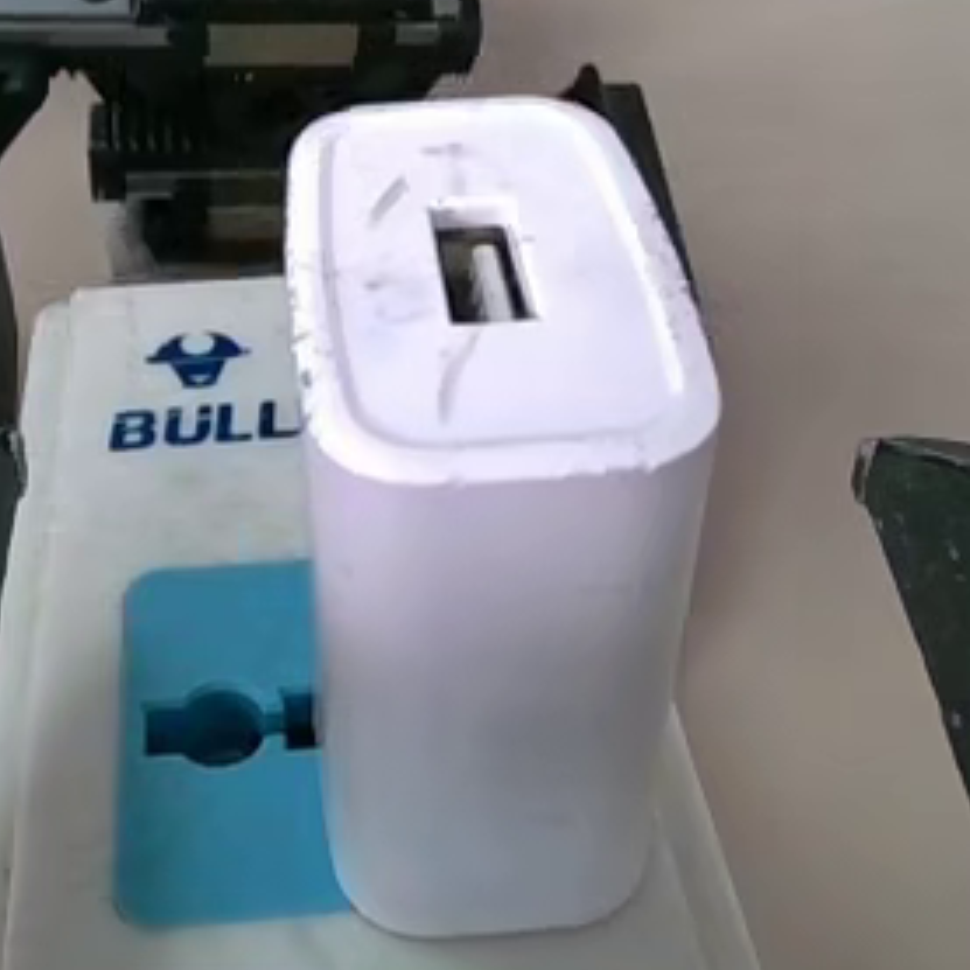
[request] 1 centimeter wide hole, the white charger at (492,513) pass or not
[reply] No.
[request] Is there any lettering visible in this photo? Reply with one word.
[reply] Yes
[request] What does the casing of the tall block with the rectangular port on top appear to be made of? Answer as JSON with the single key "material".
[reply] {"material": "plastic"}
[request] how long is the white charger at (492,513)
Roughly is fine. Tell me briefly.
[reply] I'd put the white charger at (492,513) at 6 centimeters.
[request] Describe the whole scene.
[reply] A scuffed white USB charger stands on a white power strip with a blue socket panel and a dark blue logo. Black mechanical parts show at the top and at the sides of the view. The background is a plain, pale brownish-grey surface.
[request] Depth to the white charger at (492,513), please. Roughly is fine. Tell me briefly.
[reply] 8 centimeters, roughly.
